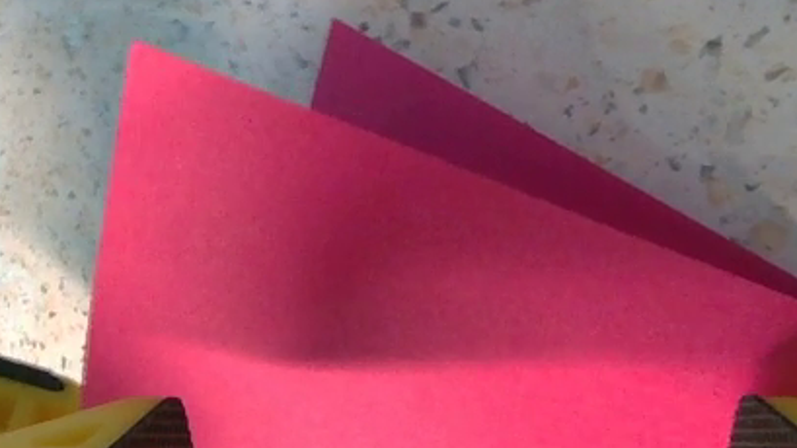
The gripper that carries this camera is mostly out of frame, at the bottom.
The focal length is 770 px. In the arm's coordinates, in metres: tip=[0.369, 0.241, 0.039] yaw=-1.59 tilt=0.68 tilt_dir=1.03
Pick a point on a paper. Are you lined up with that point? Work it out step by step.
Paper: at (460, 394)
Going straight down, the gripper lands at: (514, 398)
Offset right in the picture ~ -0.008 m
Offset up in the picture ~ -0.001 m
Picture right, in the arm's axes = (cos(yaw), sin(yaw)) = (cos(-1.59), sin(-1.59)) = (-0.019, -1.000)
Picture up, in the arm's axes = (-sin(yaw), cos(yaw)) = (1.000, -0.019)
Move = offset right * picture right + offset up * picture up = -0.008 * (-0.019, -1.000) + (-0.001) * (1.000, -0.019) = (-0.001, 0.008) m
Target = tip + move = (0.369, 0.241) + (-0.001, 0.008) = (0.368, 0.249) m
Distance to move = sqrt((-0.001)**2 + 0.008**2) = 0.008 m
Lined up (within 0.02 m)? 0.008 < 0.02, so yes
